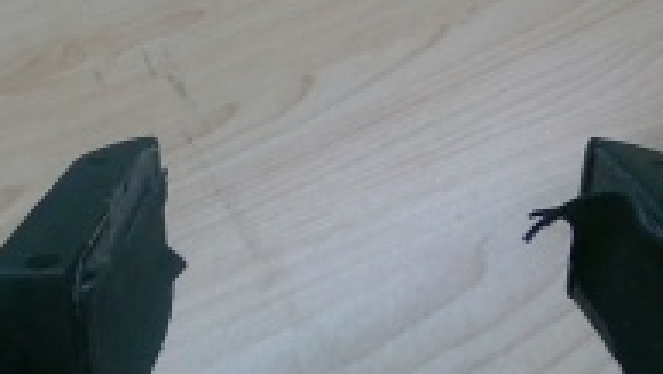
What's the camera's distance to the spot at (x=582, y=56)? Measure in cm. The spot at (x=582, y=56) sits 30.6cm from the camera.
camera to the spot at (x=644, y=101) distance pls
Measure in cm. In this image, the depth of the spot at (x=644, y=101) is roughly 29.1cm.
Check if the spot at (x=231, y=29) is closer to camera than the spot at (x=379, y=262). no
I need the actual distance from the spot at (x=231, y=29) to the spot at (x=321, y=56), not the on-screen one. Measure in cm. The actual distance between the spot at (x=231, y=29) and the spot at (x=321, y=56) is close to 4.1cm.
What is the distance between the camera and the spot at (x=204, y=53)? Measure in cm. The spot at (x=204, y=53) lies at roughly 30.6cm from the camera.
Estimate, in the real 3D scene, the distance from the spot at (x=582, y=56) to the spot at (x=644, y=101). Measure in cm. The direct distance between the spot at (x=582, y=56) and the spot at (x=644, y=101) works out to 3.1cm.
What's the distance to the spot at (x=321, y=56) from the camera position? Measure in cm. The depth of the spot at (x=321, y=56) is 30.5cm.
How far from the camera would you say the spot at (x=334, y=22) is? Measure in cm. Measured from the camera, the spot at (x=334, y=22) is 31.8cm away.
